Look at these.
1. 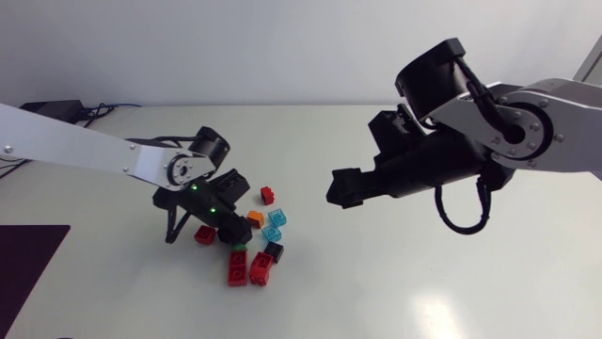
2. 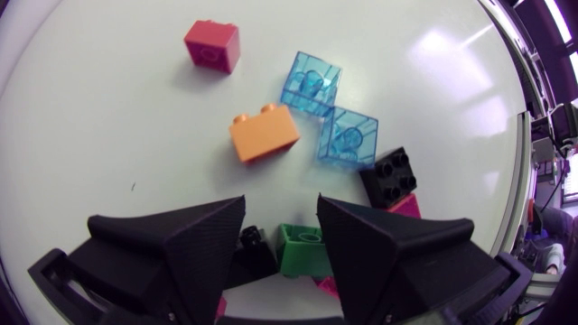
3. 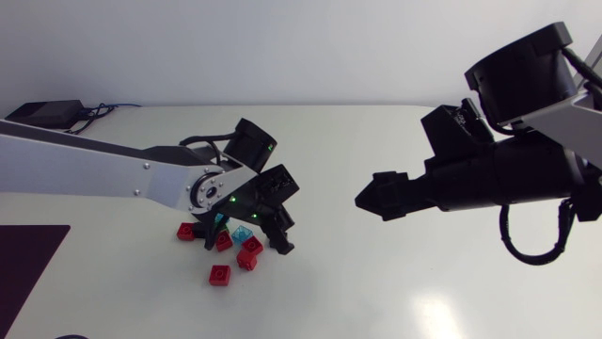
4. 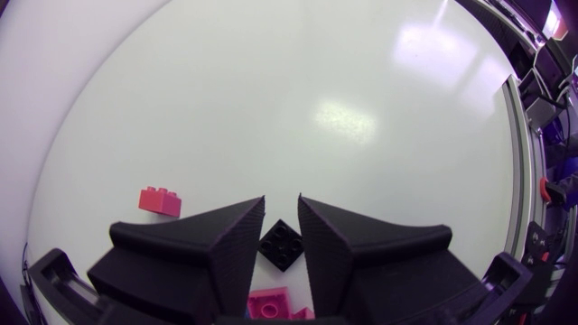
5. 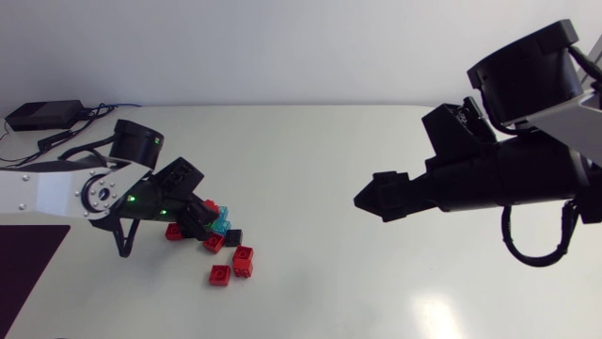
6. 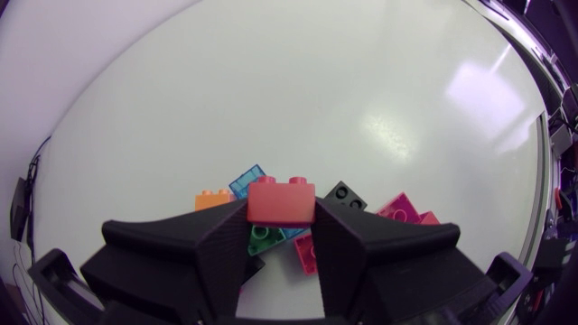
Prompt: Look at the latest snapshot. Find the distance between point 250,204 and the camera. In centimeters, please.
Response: 9.2cm

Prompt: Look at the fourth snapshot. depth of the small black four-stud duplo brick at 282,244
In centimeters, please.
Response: 14.5cm

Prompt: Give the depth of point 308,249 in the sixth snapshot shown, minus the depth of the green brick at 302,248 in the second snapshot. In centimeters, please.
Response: 5.6cm

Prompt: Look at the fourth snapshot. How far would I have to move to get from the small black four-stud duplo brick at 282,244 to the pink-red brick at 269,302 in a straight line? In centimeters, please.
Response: 5.0cm

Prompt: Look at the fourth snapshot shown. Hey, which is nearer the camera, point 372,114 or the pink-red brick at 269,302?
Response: The pink-red brick at 269,302

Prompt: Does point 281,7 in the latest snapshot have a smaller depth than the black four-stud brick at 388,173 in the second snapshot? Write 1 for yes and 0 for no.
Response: 0

